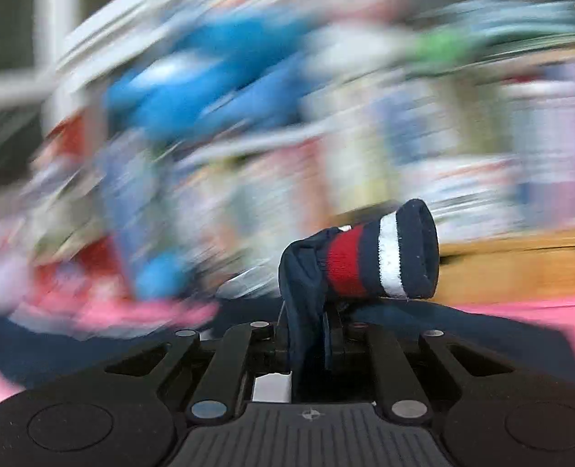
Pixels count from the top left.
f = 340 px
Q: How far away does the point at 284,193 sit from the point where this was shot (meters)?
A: The point at 284,193 has a depth from the camera of 0.460 m.
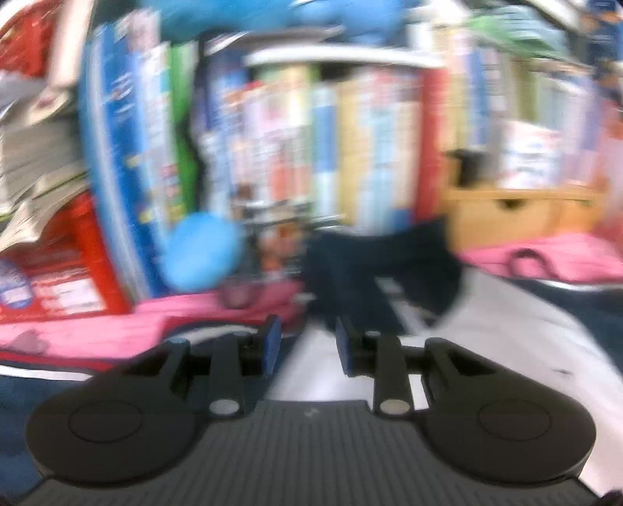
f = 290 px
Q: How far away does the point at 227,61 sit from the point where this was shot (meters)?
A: The point at 227,61 has a depth from the camera of 0.210 m.
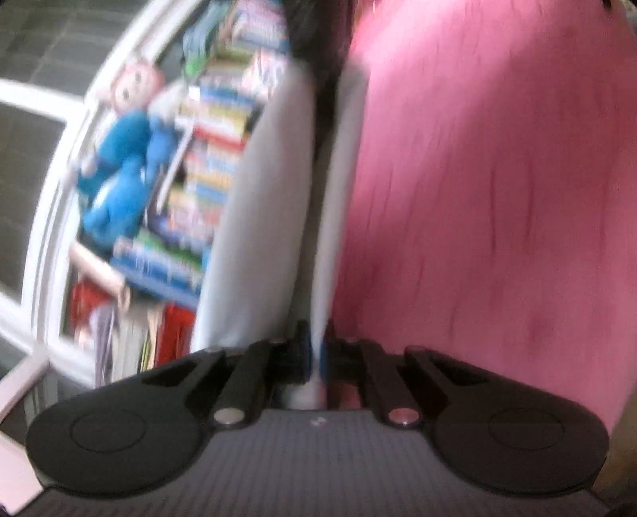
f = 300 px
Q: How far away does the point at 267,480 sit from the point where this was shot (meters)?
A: The point at 267,480 has a depth from the camera of 0.041 m.
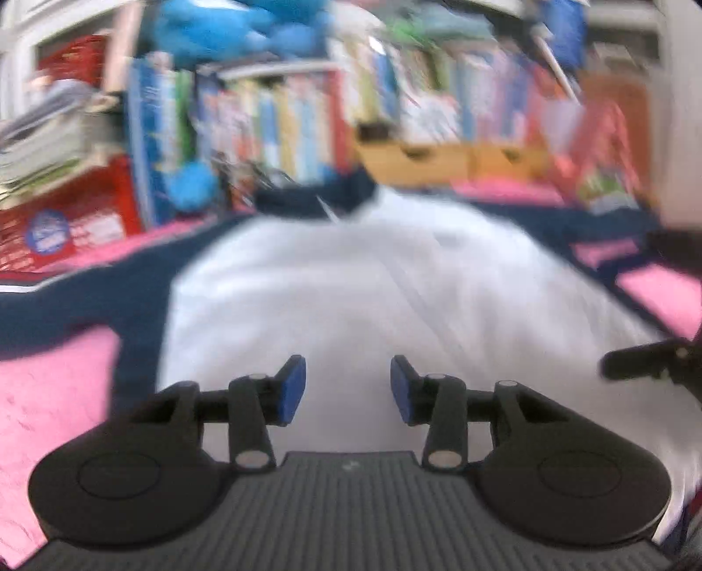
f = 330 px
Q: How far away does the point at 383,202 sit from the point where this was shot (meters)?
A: The point at 383,202 has a depth from the camera of 0.444 m.
